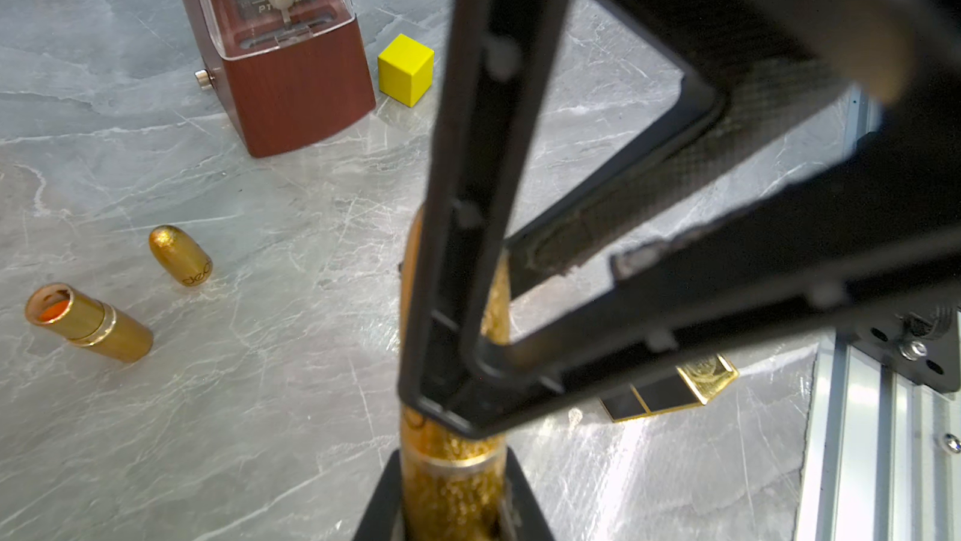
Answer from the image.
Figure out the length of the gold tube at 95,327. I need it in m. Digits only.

0.057

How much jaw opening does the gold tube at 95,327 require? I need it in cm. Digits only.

2.0

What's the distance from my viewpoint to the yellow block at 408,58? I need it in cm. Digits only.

28.1

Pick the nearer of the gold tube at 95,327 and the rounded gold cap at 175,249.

gold tube

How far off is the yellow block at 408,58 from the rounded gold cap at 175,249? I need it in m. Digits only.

0.180

